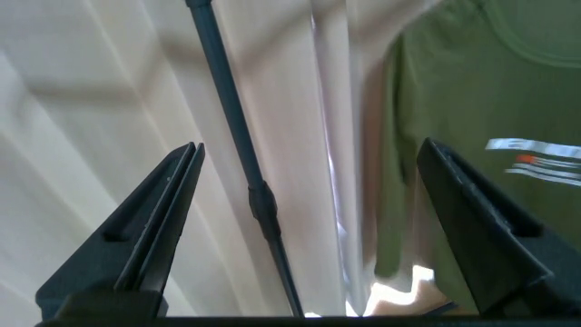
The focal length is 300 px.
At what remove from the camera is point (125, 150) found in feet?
1.46

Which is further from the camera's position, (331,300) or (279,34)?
(331,300)

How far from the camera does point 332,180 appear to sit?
0.59m

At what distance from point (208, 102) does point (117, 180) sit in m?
0.19

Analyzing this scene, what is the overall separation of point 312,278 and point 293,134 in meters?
0.48

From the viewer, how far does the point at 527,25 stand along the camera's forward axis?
32.3cm

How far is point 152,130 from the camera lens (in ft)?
1.50

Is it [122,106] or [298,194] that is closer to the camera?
[122,106]

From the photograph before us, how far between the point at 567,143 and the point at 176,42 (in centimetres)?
49.5

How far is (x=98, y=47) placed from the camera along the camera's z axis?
374 mm

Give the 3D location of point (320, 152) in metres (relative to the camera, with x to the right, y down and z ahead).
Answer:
(0.060, -0.020, 0.533)

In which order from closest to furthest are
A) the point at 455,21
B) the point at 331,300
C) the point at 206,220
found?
the point at 455,21 → the point at 206,220 → the point at 331,300

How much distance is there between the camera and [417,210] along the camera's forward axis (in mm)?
579

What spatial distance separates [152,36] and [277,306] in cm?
73.9

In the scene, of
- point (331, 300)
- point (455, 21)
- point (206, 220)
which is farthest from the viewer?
point (331, 300)

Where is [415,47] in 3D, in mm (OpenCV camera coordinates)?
(181, -162, 412)

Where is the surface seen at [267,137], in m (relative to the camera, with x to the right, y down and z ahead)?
(-0.035, -0.046, 0.537)

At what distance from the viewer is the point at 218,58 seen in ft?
0.78

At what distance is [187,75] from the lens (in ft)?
1.30

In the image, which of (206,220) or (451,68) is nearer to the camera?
(451,68)

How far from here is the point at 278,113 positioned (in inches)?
19.70

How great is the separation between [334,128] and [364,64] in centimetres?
11.8

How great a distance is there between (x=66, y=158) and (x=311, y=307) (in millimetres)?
795
